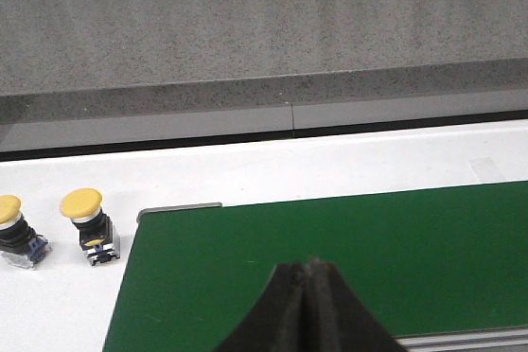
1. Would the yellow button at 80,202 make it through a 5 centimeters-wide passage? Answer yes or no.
yes
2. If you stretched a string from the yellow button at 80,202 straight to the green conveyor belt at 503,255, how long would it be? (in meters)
0.379 meters
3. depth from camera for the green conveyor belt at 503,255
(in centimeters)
37.4 centimeters
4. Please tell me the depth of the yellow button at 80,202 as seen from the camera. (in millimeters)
441 millimeters
